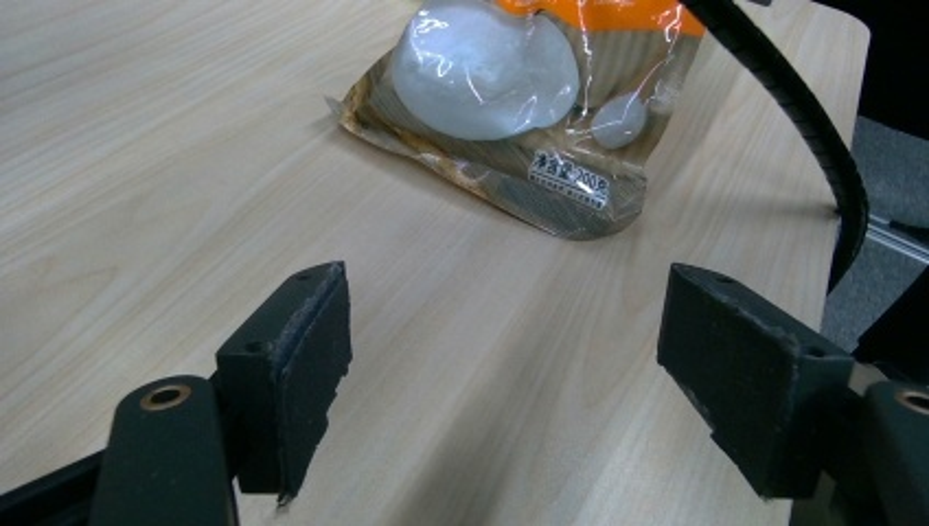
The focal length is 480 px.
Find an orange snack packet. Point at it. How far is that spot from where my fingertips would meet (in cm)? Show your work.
Where the fingertips would meet: pixel (505, 294), depth ≈ 11.4 cm
Orange snack packet: pixel (526, 99), depth ≈ 20.1 cm
Ahead = object depth - fingertip depth = 20.1 - 11.4 = 8.7 cm
Right of the fingertips ≈ 1.7 cm
Down from the fingertips ≈ -7.7 cm
Distance = √(ahead² + right² + down²) = √(8.7² + 1.7² + (-7.7)²) = 11.7 cm
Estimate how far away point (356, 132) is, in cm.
22.0
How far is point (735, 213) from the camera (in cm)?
22.2
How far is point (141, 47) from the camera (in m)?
0.251
